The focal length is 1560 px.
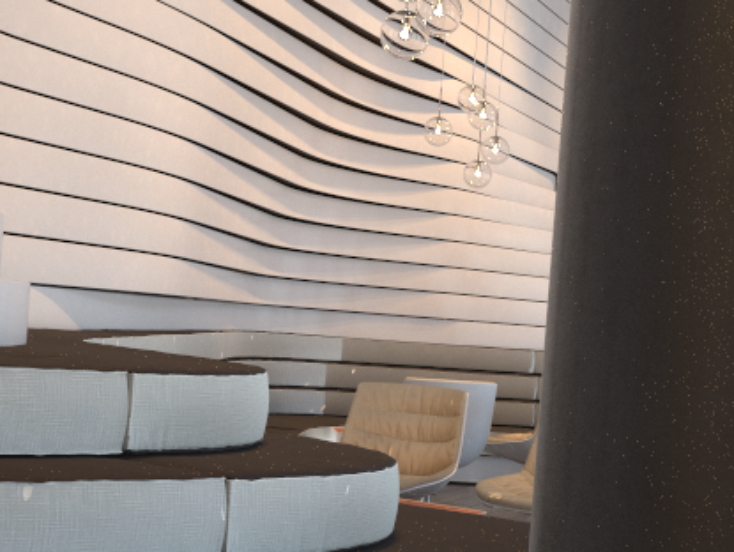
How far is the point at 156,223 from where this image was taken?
7.07 meters

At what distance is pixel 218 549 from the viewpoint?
117 inches

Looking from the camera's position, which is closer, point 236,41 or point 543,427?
point 543,427

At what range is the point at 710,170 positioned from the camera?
96 centimetres

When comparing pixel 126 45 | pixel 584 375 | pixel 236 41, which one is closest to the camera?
pixel 584 375

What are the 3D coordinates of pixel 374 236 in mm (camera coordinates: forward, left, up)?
(10489, -55, 259)

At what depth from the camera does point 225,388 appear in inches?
134

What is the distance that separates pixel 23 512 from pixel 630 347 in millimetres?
1929

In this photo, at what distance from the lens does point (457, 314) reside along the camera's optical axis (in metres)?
10.8

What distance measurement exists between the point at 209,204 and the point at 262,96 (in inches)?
32.9

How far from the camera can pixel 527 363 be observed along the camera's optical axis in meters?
11.0

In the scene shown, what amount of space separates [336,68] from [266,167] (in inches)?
36.5

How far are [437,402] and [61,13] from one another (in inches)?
90.3

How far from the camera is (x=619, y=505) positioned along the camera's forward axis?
99 centimetres

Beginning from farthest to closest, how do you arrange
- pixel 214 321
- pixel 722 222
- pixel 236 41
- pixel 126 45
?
pixel 214 321 → pixel 236 41 → pixel 126 45 → pixel 722 222

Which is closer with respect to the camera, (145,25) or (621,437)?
(621,437)

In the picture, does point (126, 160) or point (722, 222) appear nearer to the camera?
point (722, 222)

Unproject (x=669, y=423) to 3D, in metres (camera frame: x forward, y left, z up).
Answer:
(0.96, -0.19, -0.09)

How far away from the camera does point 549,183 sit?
12680mm

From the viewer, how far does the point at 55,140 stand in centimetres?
627

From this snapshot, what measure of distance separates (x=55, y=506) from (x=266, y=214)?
6.59 m

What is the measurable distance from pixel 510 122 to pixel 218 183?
427 centimetres

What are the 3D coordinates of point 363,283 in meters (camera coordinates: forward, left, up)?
(10.52, 0.02, -0.06)
